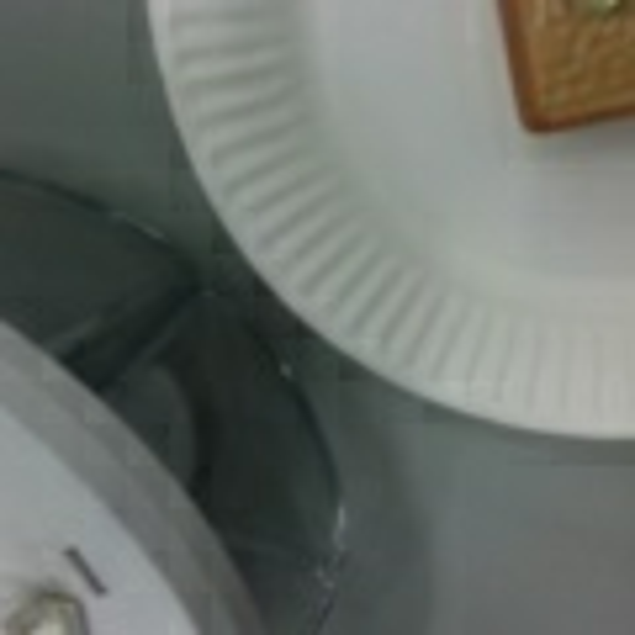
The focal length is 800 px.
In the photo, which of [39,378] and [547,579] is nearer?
[39,378]

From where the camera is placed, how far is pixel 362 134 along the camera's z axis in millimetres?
229

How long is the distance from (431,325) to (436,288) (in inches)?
0.44

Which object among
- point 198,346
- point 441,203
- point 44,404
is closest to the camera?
point 44,404

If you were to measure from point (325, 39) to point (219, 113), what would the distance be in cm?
3.5

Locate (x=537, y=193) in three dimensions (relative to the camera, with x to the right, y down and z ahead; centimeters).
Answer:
(5.3, -4.1, 21.9)

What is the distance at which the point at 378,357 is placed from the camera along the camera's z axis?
0.236 m

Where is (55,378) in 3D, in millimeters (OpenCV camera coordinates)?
(-68, 9, 192)

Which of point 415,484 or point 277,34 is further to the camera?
point 415,484

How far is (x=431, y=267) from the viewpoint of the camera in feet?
0.772

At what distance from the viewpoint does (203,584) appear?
0.200 metres

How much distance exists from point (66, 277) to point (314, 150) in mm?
101

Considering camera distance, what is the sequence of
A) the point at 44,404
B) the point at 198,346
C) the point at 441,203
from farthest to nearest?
1. the point at 198,346
2. the point at 441,203
3. the point at 44,404

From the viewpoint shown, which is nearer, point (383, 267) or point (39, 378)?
point (39, 378)

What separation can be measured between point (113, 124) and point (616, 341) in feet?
0.545

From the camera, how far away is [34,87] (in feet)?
0.841

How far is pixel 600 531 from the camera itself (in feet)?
0.870

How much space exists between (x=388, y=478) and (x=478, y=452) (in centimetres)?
3.4

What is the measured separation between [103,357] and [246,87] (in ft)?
0.285

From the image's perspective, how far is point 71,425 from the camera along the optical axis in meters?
0.189

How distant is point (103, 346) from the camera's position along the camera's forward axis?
0.236 metres

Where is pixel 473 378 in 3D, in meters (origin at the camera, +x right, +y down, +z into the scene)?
(0.038, 0.010, 0.234)

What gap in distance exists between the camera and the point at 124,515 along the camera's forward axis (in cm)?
19.2
